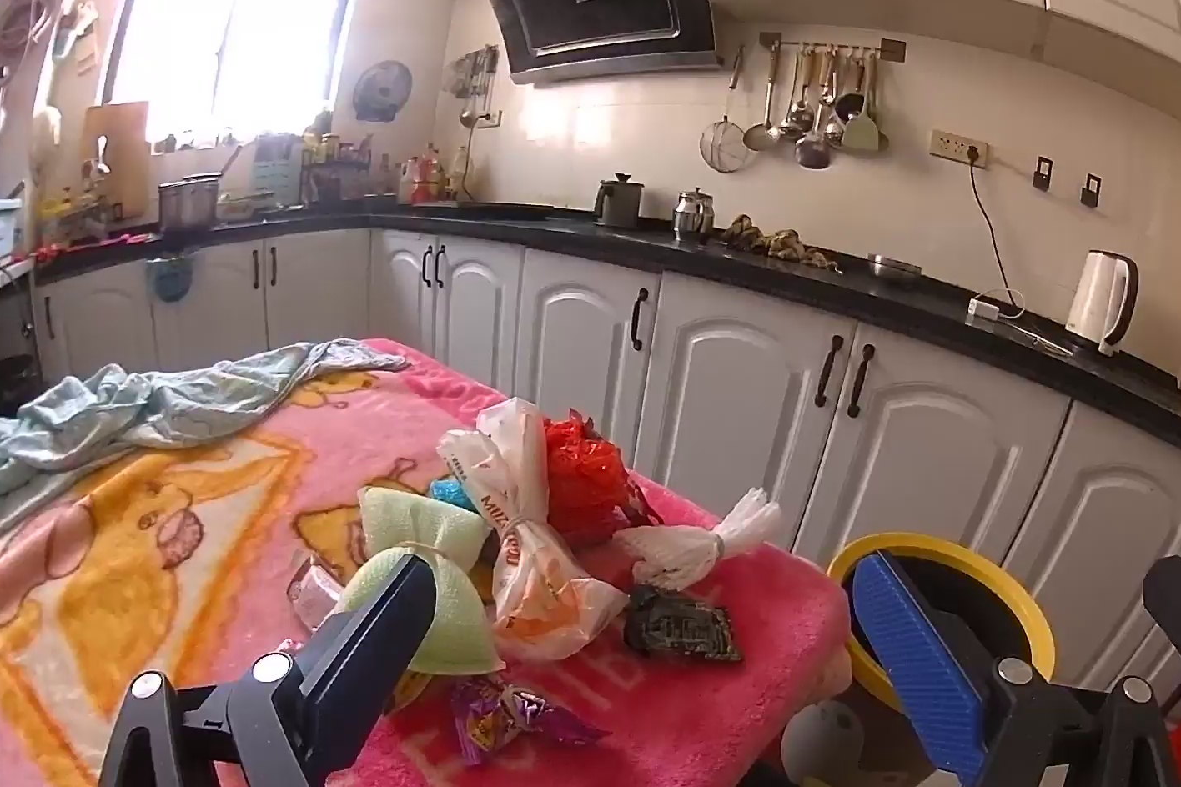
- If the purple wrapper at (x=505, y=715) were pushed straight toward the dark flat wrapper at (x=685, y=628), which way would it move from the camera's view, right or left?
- Right.
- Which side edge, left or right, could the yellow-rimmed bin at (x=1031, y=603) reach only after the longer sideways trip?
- Left.
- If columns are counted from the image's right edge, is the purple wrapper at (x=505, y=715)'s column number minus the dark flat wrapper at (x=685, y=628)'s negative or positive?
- Positive.
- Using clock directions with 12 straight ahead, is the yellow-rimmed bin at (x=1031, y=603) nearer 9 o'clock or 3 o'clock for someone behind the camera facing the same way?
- 3 o'clock.
